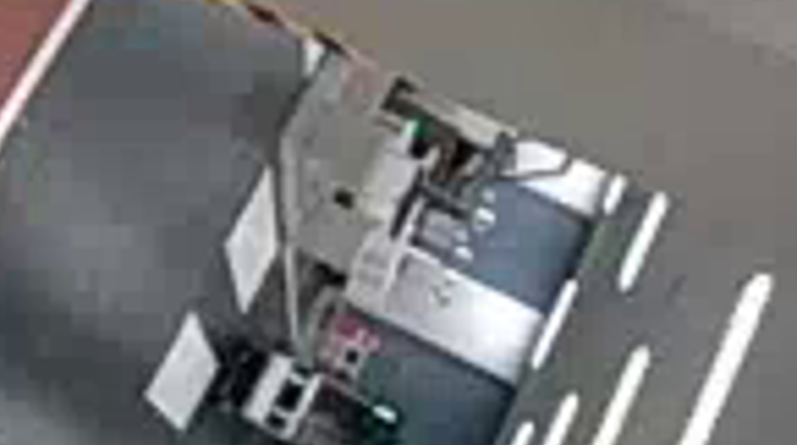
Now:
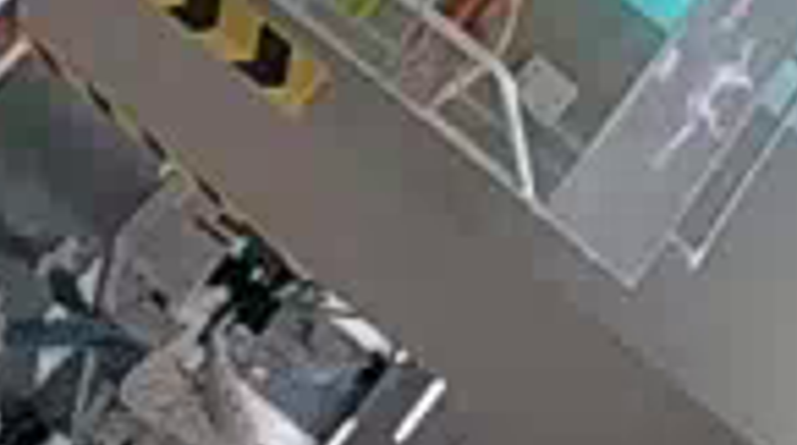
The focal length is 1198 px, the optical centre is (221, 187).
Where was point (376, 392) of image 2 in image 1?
[591, 251]
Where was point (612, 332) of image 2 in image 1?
[793, 60]
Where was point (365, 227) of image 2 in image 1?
[495, 30]
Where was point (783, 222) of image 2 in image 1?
out of view
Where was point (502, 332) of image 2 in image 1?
[673, 100]
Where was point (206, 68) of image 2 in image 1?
out of view
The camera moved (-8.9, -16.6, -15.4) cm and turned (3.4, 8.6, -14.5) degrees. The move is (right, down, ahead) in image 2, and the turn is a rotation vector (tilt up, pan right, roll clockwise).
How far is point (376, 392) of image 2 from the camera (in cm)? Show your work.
Match in image 1: (591, 251)
Lens distortion: small
Without the rotation = (591, 251) rotated by (-3.4, -8.6, 14.5) degrees = (369, 385)
Parallax in x = 369 - 376 = -7 px, too small to triangulate
Estimated depth ≈ 1233.0 cm
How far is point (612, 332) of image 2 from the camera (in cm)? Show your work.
Match in image 1: (793, 60)
Lens distortion: small
Without the rotation = (793, 60) rotated by (-3.4, -8.6, 14.5) degrees = (590, 253)
Parallax in y = 253 - 332 = -79 px
Pixels from centre = 253 - 187 = 66 px
Depth = (focal length · move down - pixels from centre · move ahead) / parallax = (1198 · (-16.6) - 66 · (-15.4)) / (-79) = (-19886.8 - (-1016.4)) / (-79) = -18870.4 / (-79) = 238.9 cm
